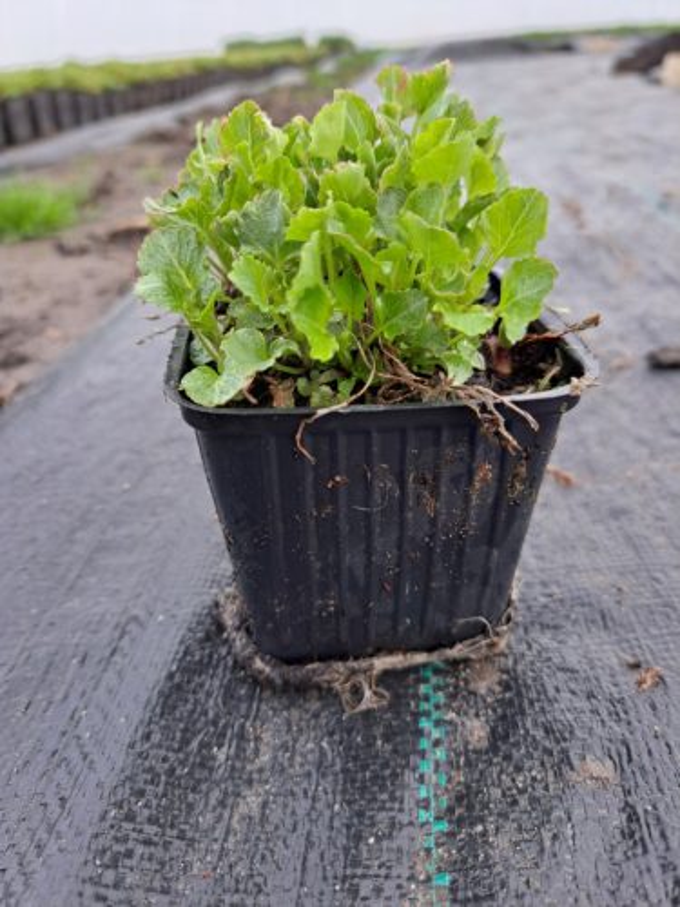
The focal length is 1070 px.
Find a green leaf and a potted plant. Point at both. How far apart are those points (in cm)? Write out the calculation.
Green leaf: pixel (233, 370), depth ~ 22.3 cm
Potted plant: pixel (361, 363), depth ~ 23.9 cm
Gap across the image ~ 2.7 cm
Depth gap = 23.9 - 22.3 = 1.6 cm
Distance = sqrt(gap across the image**2 + depth gap**2) = sqrt(2.7**2 + 1.6**2) = 3.1 cm
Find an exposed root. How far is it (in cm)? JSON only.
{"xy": [354, 672], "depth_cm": 27.2}
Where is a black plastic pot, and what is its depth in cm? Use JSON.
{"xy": [372, 517], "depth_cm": 24.9}
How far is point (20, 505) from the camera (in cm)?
34.8
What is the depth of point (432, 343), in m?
0.234
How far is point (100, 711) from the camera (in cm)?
26.9
